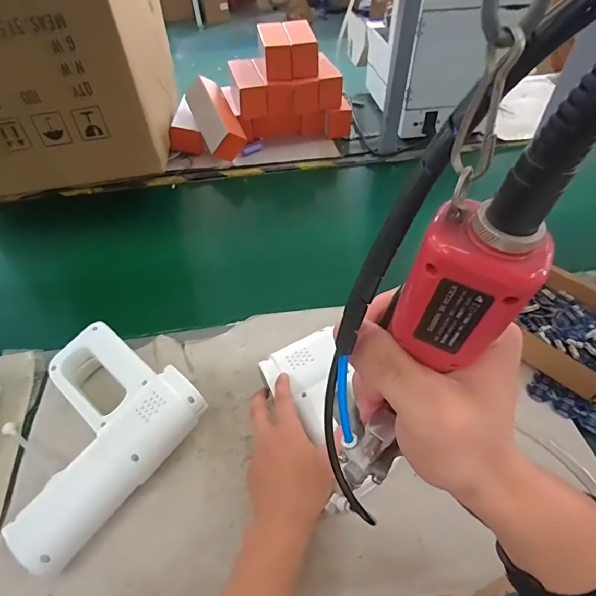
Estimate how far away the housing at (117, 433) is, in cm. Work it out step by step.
Endpoints: (173, 366), (9, 549)
True size ≈ 27.2 cm
Size in the image = √((173 - 9)² + (549 - 366)²) = 246 px
Focal length ≈ 400 px
Distance from the camera = focal length · true size / size in the image = 400 · 27.2 / 246 = 44.2 cm
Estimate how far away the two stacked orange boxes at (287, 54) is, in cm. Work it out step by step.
Endpoints: (288, 21), (288, 80)
True size ≈ 13.0 cm
Size in the image = 80 - 21 = 59 px
Distance from the camera = focal length · true size / size in the image = 400 · 13.0 / 59 = 88.1 cm
